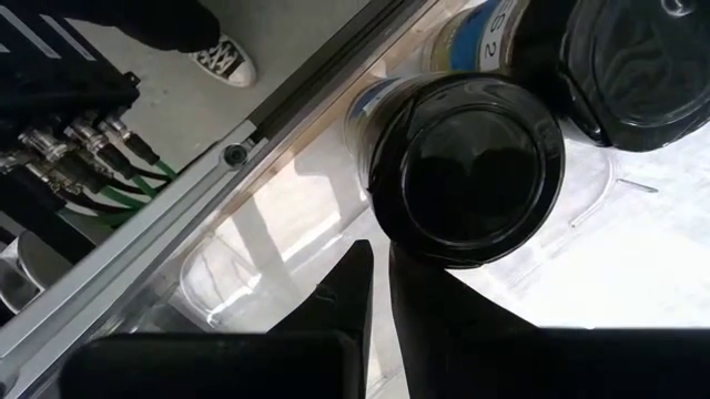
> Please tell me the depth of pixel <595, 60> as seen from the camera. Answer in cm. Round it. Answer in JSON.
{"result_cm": 7}
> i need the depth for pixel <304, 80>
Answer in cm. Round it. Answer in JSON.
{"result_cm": 17}
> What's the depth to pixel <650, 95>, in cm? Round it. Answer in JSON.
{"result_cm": 7}
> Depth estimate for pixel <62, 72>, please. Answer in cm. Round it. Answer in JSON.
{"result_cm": 26}
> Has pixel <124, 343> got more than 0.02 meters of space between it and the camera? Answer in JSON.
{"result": true}
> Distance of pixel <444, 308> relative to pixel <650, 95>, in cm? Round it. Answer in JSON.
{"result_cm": 6}
